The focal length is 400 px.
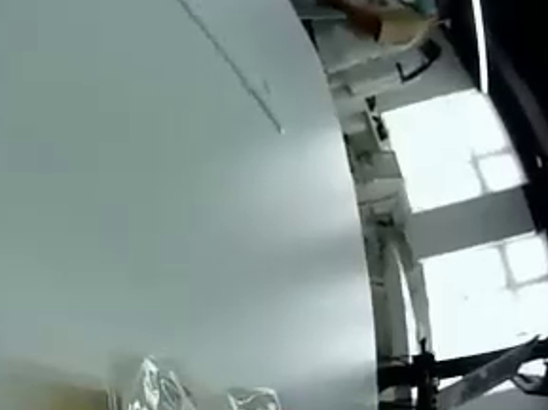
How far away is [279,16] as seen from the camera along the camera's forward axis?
0.666 m

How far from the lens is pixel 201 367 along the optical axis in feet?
0.577

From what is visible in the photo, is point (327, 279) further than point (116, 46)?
Yes

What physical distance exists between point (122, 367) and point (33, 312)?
0.140 feet

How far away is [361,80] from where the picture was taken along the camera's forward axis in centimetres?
339.1

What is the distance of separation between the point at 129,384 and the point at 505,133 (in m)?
5.939

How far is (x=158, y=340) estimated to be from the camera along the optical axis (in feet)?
0.495

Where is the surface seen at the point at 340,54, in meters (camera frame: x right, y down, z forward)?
(0.384, -0.787, 2.015)

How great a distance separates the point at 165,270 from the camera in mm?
169

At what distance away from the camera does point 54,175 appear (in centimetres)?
12.1

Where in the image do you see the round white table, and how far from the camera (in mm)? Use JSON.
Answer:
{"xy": [27, 139], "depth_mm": 113}

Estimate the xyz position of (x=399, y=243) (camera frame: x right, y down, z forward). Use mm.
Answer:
(1539, 437, 4708)

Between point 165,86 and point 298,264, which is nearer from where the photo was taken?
point 165,86

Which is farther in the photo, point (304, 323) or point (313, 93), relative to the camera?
point (313, 93)

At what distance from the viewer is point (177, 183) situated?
19.6 centimetres

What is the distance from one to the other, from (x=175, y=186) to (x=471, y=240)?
16.717ft

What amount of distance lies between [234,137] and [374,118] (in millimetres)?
4789

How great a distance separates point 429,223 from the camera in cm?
485.4
